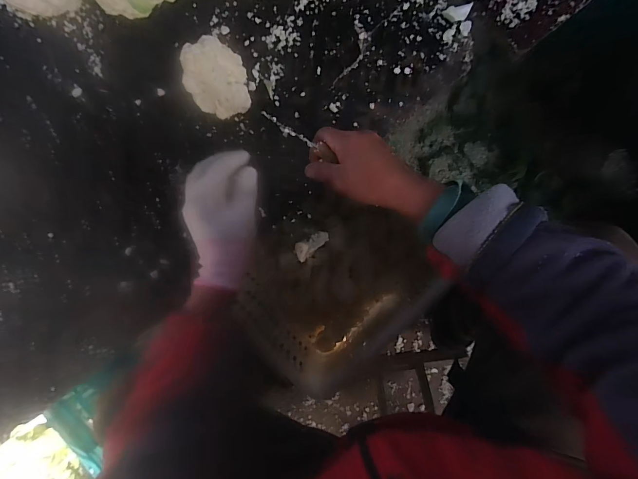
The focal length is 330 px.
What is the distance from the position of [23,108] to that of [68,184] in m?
0.118

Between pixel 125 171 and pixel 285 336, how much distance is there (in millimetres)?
387

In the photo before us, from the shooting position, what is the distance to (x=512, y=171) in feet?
2.542

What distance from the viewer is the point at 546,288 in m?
0.267

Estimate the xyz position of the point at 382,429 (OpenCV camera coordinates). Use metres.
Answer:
(0.052, 0.157, 0.276)

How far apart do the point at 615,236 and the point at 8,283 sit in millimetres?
768

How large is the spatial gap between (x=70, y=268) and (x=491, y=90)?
2.825ft

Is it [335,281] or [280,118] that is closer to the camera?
[280,118]

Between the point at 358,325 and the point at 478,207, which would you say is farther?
the point at 358,325

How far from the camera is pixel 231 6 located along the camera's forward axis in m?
0.425

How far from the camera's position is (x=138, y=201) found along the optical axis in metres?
0.452

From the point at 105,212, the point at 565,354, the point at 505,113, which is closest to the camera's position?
the point at 565,354

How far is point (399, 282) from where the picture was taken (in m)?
0.626

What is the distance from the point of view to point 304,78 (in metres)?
0.429

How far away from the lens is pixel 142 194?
450 mm

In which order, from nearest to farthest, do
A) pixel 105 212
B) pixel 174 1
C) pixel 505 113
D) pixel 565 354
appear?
pixel 565 354 → pixel 174 1 → pixel 105 212 → pixel 505 113

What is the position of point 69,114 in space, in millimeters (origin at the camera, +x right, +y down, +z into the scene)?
(-334, -167, 448)

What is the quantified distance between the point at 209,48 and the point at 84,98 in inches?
7.99

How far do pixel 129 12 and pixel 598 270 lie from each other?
0.540 metres

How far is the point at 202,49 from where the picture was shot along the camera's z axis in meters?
0.369

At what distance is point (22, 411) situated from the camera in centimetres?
49.6

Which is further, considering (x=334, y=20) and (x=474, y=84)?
(x=474, y=84)

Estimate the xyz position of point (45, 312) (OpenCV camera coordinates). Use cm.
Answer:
(-39.4, 10.5, 48.2)
